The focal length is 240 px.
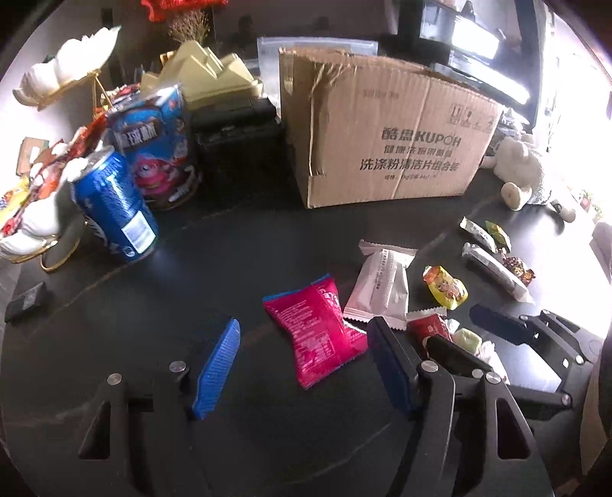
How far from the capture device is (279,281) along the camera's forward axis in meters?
0.195

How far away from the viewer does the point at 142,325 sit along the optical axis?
0.166 m

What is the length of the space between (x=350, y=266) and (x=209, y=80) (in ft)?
1.028

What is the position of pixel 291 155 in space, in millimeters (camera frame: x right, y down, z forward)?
(-13, -118, 247)

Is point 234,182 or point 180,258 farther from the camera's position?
point 234,182

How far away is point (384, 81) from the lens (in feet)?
0.444

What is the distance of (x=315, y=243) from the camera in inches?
8.64

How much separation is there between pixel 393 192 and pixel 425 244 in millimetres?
70

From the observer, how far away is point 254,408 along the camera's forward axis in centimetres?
13.5

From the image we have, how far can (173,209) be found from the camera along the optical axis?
0.249m

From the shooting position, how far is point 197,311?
0.583ft

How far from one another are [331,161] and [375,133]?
4.7cm

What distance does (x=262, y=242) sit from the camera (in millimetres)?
220

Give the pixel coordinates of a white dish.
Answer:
[31, 226]

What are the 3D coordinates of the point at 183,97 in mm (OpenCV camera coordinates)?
(-129, -176, 185)

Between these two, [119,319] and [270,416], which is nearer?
[270,416]

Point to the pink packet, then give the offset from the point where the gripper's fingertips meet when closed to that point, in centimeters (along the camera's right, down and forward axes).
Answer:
[318,329], offset (1.0, 0.9, 1.4)

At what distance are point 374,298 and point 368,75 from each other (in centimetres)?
17.3

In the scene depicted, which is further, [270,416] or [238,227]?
[238,227]
